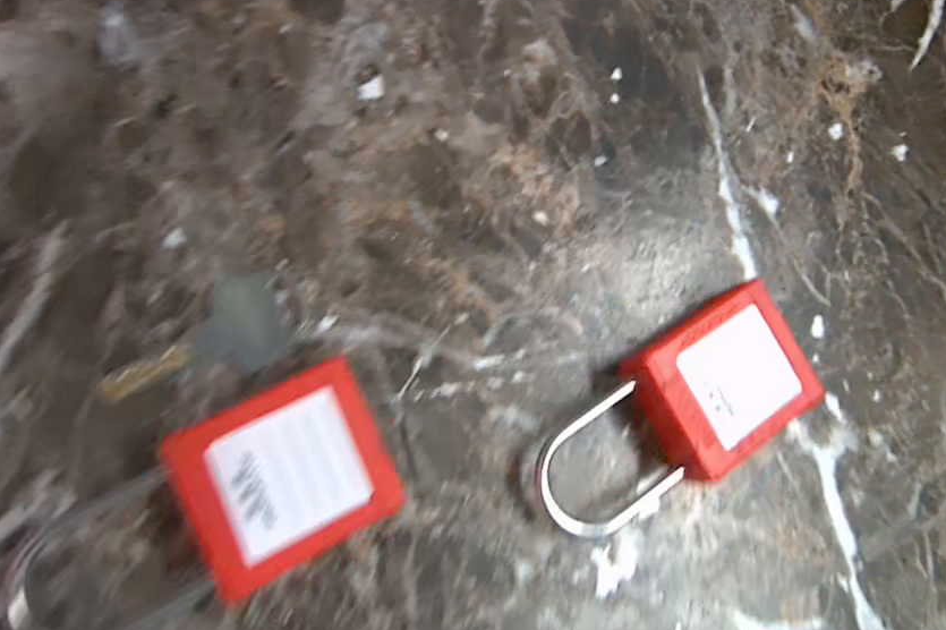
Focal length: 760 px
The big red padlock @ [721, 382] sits 21.5 cm from the camera.
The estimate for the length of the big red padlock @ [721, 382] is 8.6 cm.
